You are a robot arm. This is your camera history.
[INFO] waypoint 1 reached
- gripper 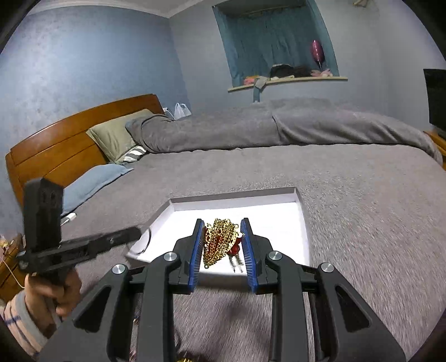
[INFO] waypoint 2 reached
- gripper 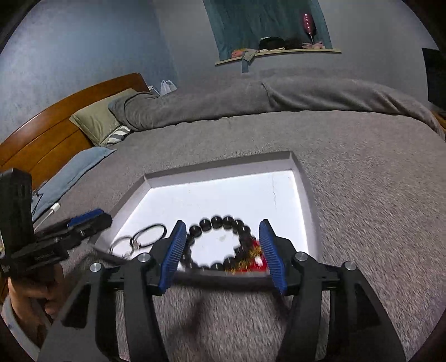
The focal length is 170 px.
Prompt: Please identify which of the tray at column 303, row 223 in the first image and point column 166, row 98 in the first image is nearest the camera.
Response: tray at column 303, row 223 in the first image

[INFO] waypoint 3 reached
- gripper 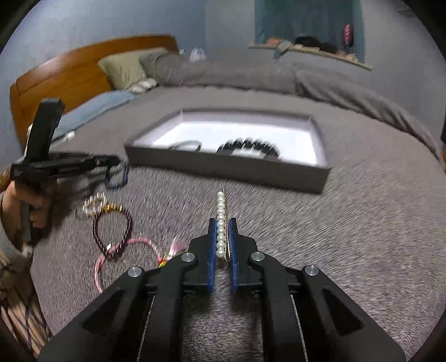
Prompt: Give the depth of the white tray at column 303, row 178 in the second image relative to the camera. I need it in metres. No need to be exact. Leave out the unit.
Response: 0.20

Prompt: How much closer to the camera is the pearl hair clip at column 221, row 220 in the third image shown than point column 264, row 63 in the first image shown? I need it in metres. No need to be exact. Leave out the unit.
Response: 2.05

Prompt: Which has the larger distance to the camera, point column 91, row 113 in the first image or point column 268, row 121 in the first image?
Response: point column 91, row 113 in the first image

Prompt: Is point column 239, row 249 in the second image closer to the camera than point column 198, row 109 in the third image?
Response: yes

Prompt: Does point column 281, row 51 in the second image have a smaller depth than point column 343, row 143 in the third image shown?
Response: no

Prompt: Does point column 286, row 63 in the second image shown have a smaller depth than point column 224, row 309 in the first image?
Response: no

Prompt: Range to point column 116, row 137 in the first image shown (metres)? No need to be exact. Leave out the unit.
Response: 1.12

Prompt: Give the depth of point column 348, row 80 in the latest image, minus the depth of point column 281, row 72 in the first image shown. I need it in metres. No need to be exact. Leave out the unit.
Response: -1.03

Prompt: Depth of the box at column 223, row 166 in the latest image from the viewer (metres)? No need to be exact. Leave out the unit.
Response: 0.20

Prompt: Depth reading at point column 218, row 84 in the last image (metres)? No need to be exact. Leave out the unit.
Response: 0.77

